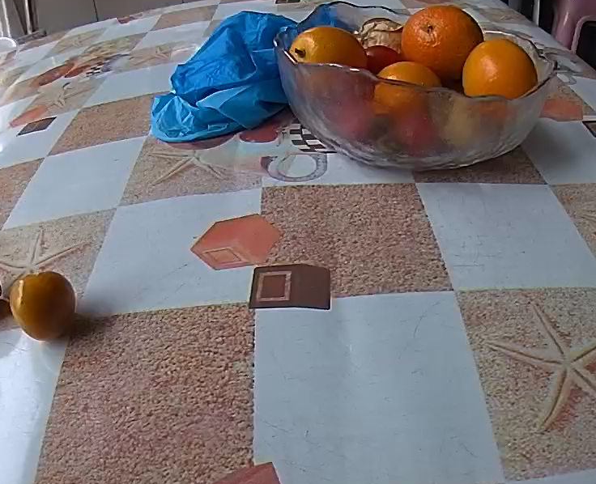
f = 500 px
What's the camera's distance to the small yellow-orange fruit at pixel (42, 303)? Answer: approx. 141 mm
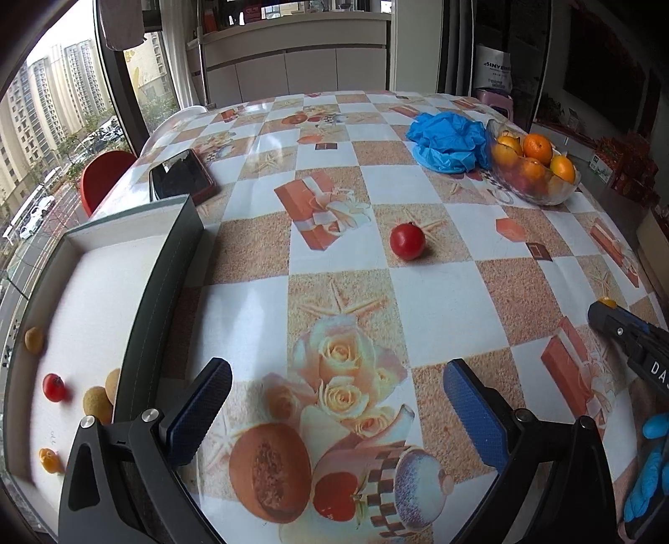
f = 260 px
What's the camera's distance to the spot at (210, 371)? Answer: approx. 93 mm
